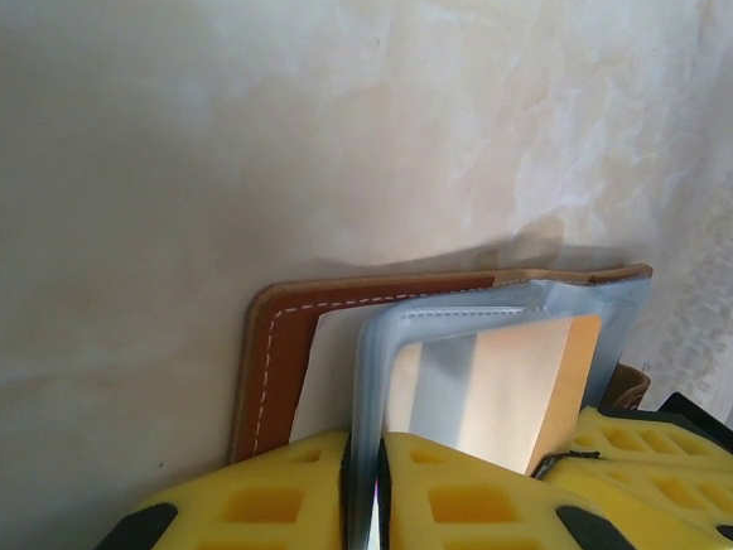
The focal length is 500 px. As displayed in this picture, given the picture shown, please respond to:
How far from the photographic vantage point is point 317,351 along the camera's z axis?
0.081 metres

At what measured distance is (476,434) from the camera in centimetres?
10.3

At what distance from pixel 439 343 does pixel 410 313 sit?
10 millimetres

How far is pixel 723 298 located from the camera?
318mm

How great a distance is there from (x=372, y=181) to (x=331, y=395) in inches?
1.46

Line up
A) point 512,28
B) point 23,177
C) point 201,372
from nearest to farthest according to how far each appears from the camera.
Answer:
point 23,177 → point 201,372 → point 512,28

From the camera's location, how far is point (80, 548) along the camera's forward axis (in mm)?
67

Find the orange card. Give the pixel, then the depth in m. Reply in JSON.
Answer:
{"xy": [521, 382], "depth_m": 0.104}

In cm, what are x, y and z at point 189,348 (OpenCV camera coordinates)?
(-2.4, 1.0, 6.8)

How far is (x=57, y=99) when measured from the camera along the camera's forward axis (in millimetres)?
48

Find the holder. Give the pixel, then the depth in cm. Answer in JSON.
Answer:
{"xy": [275, 357], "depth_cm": 7.6}

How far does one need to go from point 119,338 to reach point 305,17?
0.154ft

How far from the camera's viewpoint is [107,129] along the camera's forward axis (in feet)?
0.172

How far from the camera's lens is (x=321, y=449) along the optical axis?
0.080m

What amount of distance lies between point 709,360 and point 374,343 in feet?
1.236

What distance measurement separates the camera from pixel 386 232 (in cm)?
8.7

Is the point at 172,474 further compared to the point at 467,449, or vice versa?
the point at 467,449

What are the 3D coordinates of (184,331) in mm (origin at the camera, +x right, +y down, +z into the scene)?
(-25, 8, 67)
